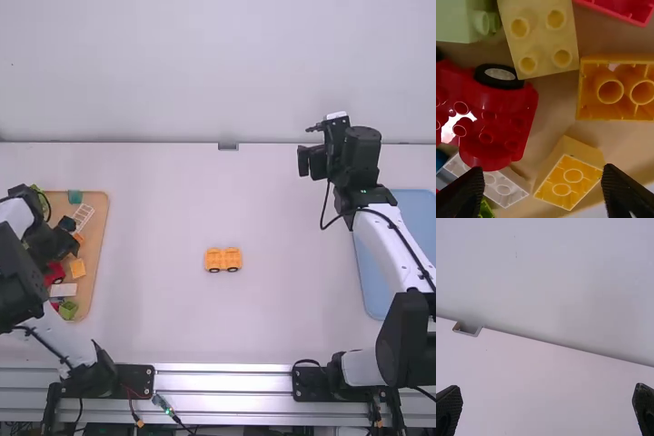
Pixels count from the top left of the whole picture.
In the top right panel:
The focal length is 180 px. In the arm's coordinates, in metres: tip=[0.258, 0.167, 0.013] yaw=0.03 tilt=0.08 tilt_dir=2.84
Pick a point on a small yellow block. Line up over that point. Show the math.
Small yellow block: at (570, 181)
Where the gripper would land: (547, 134)
Gap right in the picture ≈ 0.017 m
Gap up in the picture ≈ -0.028 m
Picture right, in the arm's axes = (cos(yaw), sin(yaw)) = (cos(0.03), sin(0.03)) = (1.000, 0.030)
Picture up, in the arm's axes = (-sin(yaw), cos(yaw)) = (-0.030, 1.000)
Move = gap right × picture right + gap up × picture up = 0.017 × (1.000, 0.030) + (-0.028) × (-0.030, 1.000) = (0.018, -0.027) m
Target = tip + move = (0.258, 0.167) + (0.018, -0.027) = (0.276, 0.140) m
Distance to move = √(0.018² + (-0.027)²) = 0.032 m
Lined up before moving (within 0.02 m)? 0.032 ≥ 0.02, so no
